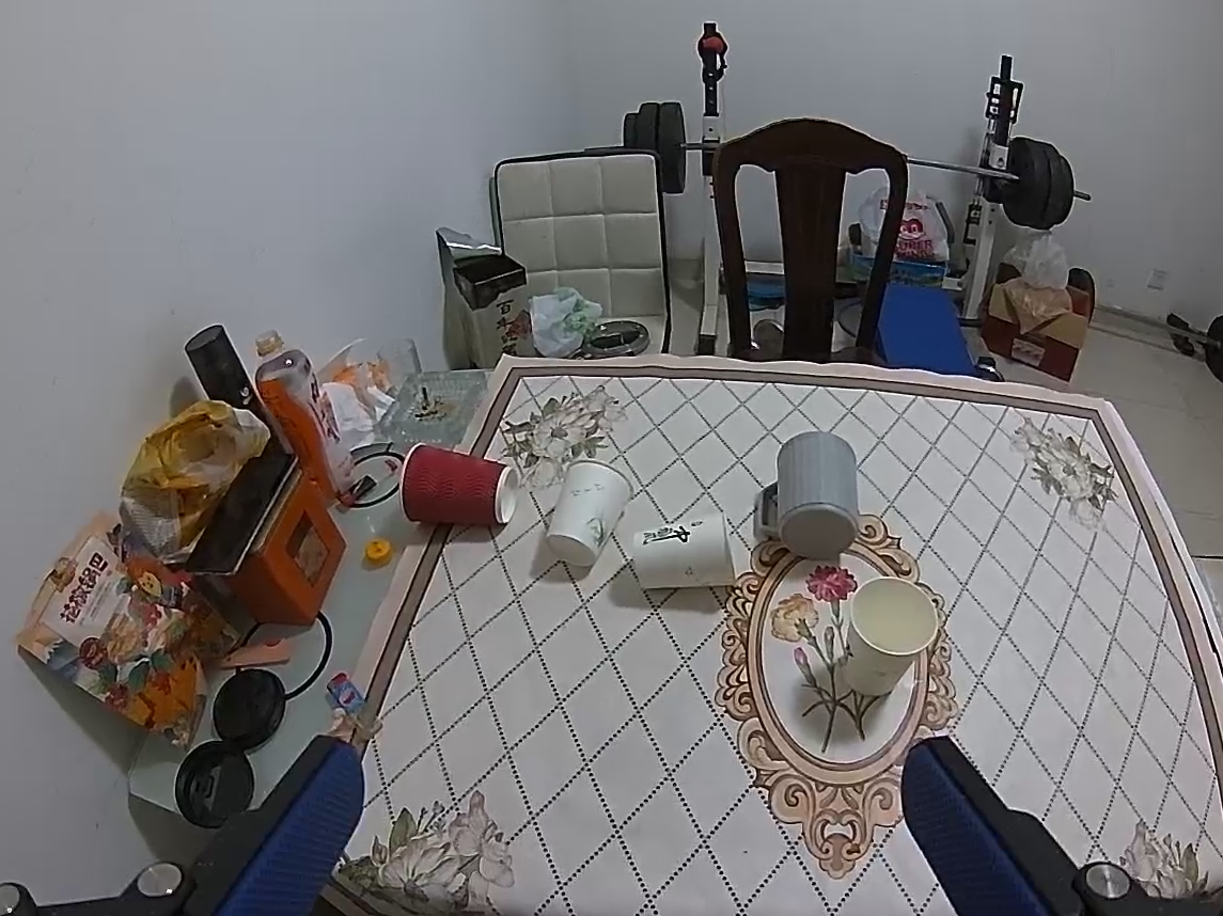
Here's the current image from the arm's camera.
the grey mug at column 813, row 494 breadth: 86 millimetres.
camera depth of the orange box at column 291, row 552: 607 millimetres.
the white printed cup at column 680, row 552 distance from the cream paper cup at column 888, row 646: 206 millimetres.
